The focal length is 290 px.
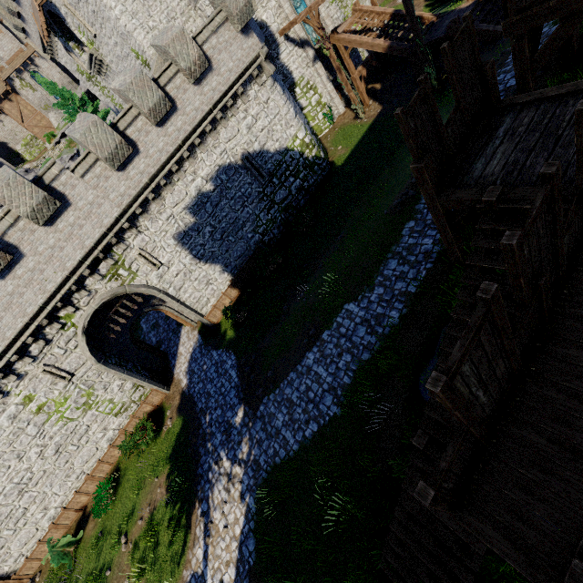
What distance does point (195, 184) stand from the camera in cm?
1680

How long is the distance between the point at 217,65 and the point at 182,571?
23269 millimetres

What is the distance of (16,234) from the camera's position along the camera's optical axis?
41.2ft

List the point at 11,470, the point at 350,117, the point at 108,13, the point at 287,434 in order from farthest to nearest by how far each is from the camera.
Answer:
the point at 350,117, the point at 108,13, the point at 11,470, the point at 287,434

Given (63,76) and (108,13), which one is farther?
(63,76)

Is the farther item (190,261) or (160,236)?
(190,261)

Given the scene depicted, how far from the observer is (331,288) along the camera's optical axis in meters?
12.5

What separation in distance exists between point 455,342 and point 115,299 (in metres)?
18.6

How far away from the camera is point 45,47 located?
29.5m

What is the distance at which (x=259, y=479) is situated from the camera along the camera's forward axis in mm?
11406

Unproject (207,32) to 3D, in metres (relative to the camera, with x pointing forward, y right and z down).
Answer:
(14.88, -4.30, -13.22)

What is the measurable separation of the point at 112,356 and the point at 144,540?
389 inches

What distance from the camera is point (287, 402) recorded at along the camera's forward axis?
39.9 feet

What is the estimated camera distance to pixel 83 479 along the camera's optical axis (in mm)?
17109

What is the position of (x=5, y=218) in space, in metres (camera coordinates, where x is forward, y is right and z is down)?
(12.29, -12.08, -3.09)

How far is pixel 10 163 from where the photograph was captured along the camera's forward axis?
45.7 metres

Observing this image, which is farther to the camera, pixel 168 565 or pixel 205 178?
pixel 205 178

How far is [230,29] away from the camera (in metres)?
15.5

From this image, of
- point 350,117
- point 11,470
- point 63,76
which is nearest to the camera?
point 11,470

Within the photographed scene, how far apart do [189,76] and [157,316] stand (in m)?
18.3

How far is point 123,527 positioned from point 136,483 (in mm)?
1879

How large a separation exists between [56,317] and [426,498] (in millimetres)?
17406

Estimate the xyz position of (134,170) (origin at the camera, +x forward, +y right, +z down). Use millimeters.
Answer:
(14508, -7821, -6007)
